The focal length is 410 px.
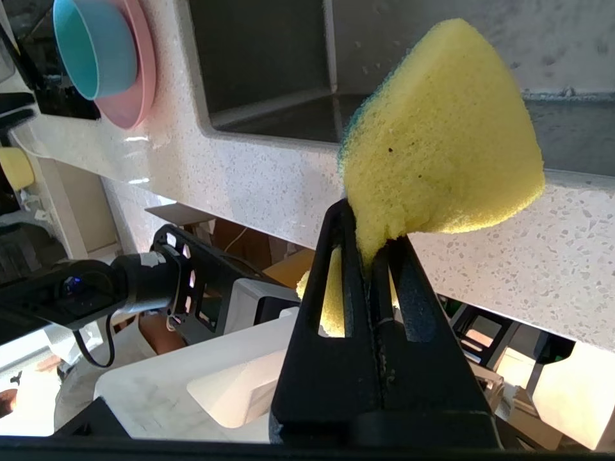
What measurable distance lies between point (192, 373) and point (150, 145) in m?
0.350

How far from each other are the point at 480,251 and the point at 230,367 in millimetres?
228

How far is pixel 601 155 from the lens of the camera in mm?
246

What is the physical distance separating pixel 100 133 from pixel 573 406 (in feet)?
3.738

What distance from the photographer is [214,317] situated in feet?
1.965

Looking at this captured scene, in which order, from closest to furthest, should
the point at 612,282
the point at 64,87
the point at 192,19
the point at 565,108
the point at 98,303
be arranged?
the point at 612,282 → the point at 565,108 → the point at 192,19 → the point at 98,303 → the point at 64,87

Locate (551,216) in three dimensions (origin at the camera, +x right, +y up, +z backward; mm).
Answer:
(140, 8, -232)

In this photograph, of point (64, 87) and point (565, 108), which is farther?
point (64, 87)

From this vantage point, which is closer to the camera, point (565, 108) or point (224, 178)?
point (565, 108)

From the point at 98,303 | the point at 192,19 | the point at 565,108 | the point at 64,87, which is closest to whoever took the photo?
the point at 565,108

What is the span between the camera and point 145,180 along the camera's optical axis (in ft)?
2.057

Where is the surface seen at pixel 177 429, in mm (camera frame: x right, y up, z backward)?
(-87, -133, -278)

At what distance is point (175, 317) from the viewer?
663 mm

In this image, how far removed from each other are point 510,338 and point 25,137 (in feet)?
4.155

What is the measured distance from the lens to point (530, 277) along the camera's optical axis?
254 mm

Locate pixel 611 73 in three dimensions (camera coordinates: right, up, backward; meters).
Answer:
(0.270, 0.140, -0.356)

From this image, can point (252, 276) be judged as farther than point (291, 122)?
Yes

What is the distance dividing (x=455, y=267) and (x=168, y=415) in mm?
226

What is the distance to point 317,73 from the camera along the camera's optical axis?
57.3cm

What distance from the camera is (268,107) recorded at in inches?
20.55

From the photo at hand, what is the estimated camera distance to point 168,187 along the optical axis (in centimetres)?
57.6

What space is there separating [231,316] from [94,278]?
183mm

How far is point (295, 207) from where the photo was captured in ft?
1.288
